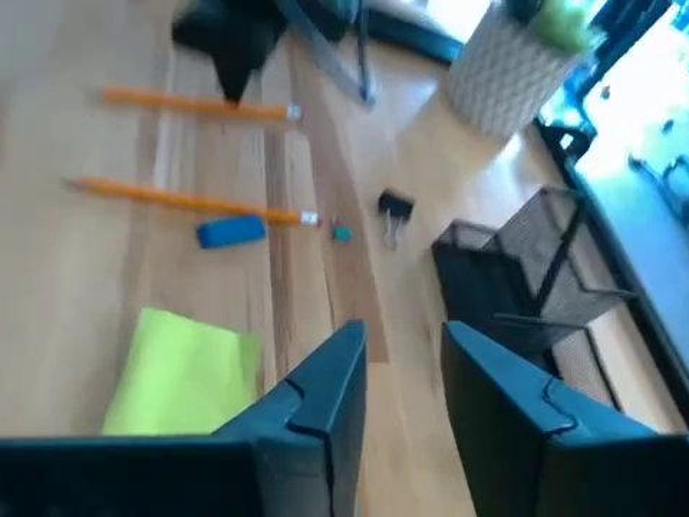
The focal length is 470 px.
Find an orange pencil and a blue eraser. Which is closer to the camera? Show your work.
Orange pencil: pixel (119, 95), depth: about 37.8 cm
Blue eraser: pixel (228, 231), depth: about 34.4 cm
Compare the depths: 34.4 < 37.8
Answer: blue eraser
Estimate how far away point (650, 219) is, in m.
2.601
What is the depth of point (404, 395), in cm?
33.5
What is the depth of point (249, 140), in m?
0.414
